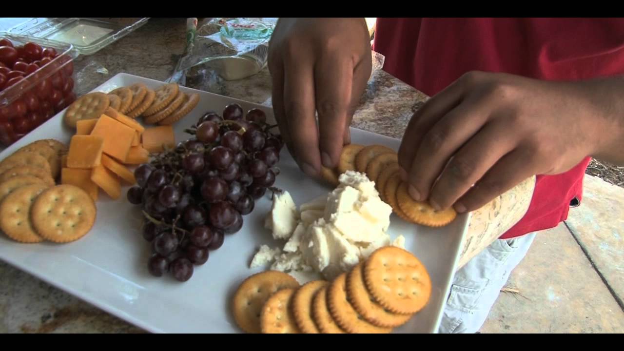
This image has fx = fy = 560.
What's the biggest dimension of the round cracker located at (258, 297) (millimeters)? Roughly is fine. Digits only.
=> 45
I'm trying to tell which is farther from the camera, the orange cheese cube located at (114, 137) or the clear plastic lid located at (81, 30).
=> clear plastic lid
Before the grasp: does the orange cheese cube located at (114, 137) fit within a 50 millimeters grip aperture? Return a boolean.
=> true
